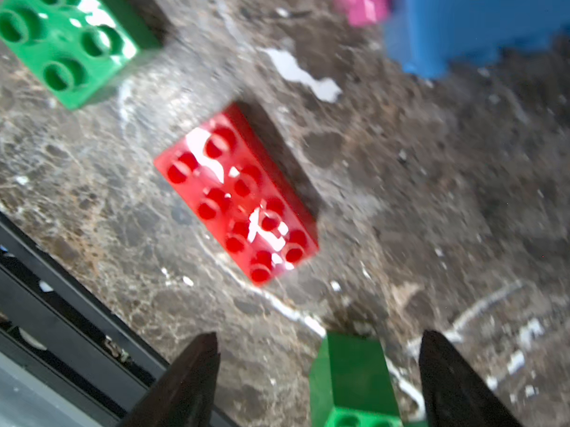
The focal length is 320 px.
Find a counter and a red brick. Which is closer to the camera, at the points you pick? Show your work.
Counter: at (553, 218), depth ≈ 15.1 cm
Red brick: at (236, 194), depth ≈ 11.3 cm
Compare the depths: 11.3 < 15.1
Closer to the camera: red brick
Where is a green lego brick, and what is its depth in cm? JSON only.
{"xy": [349, 380], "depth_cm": 14.6}
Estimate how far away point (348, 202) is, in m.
0.142
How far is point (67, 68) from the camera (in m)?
0.097
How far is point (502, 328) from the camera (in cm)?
17.4
